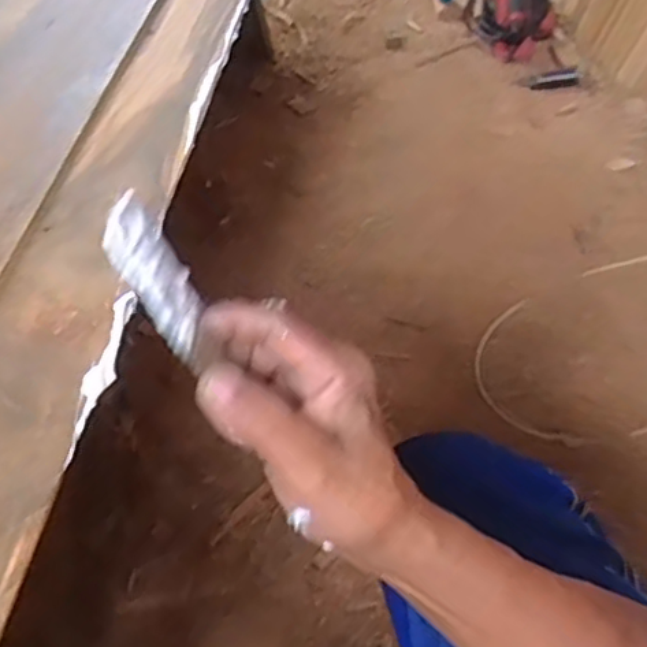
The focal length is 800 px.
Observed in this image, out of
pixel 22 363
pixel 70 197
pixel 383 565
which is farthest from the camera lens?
pixel 383 565

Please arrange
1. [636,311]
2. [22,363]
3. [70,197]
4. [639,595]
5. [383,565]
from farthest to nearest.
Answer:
[636,311]
[639,595]
[383,565]
[70,197]
[22,363]

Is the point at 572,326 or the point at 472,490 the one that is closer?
the point at 472,490

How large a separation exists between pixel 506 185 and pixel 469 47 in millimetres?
474

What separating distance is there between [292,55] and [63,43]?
1.383 m

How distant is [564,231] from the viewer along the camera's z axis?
1.298 meters

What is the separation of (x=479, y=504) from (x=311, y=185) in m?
0.940

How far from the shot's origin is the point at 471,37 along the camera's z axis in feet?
5.614

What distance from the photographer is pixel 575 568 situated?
0.592m

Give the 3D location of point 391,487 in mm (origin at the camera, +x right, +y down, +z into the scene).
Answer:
(32, 76, 366)

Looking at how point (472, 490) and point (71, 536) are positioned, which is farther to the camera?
point (71, 536)

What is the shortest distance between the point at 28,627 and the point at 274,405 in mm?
841

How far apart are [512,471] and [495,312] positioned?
0.616 metres

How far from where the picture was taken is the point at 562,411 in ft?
3.492

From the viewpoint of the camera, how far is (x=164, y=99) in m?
0.390

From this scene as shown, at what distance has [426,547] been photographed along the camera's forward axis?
0.379m

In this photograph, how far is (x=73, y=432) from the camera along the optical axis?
26.0 cm

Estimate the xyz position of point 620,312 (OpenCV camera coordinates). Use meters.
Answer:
(0.454, -0.017, 1.205)

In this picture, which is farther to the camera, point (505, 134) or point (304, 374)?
point (505, 134)

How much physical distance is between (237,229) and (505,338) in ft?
1.712

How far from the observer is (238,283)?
1346 millimetres

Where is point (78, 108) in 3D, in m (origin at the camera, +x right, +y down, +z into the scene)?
(-0.117, -0.103, 0.386)

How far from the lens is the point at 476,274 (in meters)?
1.241
